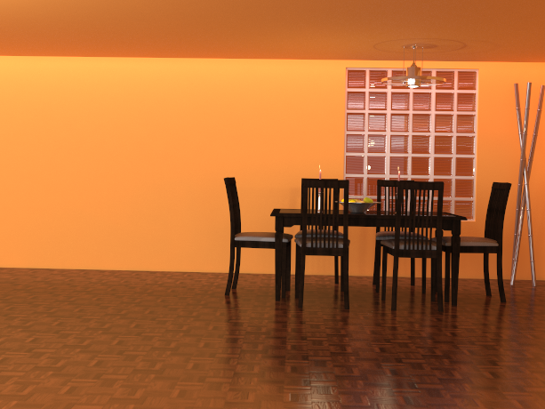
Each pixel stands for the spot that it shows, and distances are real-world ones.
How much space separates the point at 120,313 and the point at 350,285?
2.00 meters

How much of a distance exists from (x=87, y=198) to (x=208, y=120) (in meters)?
1.21

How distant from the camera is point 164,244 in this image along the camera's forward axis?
6.57m

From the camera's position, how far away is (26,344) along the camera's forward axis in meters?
3.72

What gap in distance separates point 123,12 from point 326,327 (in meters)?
2.08

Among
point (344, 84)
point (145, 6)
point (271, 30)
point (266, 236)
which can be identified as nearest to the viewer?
point (145, 6)

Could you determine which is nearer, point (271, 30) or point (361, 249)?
point (271, 30)

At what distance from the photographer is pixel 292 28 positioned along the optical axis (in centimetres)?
476

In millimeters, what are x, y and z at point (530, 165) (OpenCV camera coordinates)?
(2020, -304, 6212)

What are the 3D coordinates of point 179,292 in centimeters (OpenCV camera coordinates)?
(-64, 61, 541)

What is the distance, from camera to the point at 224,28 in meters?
4.79

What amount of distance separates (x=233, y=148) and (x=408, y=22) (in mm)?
2347

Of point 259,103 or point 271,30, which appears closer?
point 271,30

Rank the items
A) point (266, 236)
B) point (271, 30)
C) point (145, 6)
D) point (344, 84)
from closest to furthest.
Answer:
point (145, 6) → point (271, 30) → point (266, 236) → point (344, 84)

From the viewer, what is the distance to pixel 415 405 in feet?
9.42

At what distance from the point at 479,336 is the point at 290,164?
8.99 feet

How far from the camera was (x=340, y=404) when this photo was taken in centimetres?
287

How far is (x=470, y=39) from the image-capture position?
199 inches

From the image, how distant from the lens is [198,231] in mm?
6553

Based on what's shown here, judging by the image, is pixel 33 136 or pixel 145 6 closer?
pixel 145 6

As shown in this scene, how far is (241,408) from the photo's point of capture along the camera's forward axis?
2.79 metres

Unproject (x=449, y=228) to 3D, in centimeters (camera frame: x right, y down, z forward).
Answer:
(114, 15, 511)

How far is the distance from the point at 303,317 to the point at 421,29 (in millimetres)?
1864
